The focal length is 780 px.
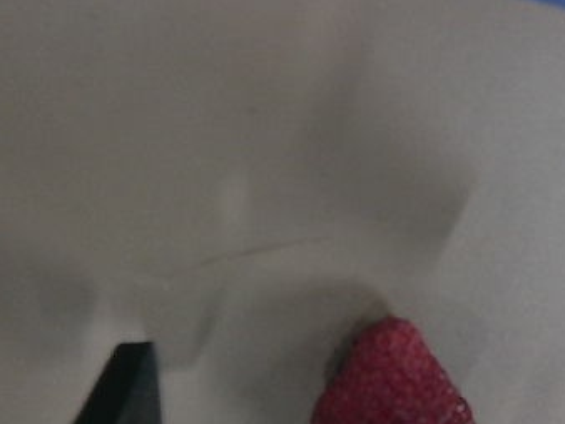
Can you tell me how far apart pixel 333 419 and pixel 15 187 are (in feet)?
0.237

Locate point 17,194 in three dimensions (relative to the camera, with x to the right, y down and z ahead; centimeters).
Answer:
(-4.4, -0.3, 13.3)

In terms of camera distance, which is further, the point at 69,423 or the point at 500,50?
the point at 69,423

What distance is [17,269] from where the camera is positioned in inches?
5.55

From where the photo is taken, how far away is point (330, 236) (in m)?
0.147

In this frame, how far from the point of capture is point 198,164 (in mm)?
135

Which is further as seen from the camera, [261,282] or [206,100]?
[261,282]

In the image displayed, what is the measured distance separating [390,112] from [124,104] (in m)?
0.045

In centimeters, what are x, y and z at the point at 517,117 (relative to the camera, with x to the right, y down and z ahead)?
(4.3, -1.7, 14.0)

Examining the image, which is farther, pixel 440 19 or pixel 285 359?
pixel 285 359

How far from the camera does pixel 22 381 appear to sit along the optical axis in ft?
0.506

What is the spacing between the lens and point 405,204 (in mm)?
146

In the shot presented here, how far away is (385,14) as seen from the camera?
0.413ft

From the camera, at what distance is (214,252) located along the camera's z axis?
145 mm

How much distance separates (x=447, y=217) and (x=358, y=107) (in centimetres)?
3.1

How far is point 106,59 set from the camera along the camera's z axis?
0.123m

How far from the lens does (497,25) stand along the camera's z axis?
0.424 ft

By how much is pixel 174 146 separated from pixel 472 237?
0.061 metres

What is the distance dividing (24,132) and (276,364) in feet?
0.227

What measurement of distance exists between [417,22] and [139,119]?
0.048 m

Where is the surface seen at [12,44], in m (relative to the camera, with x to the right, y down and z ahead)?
(-0.041, -0.026, 0.120)
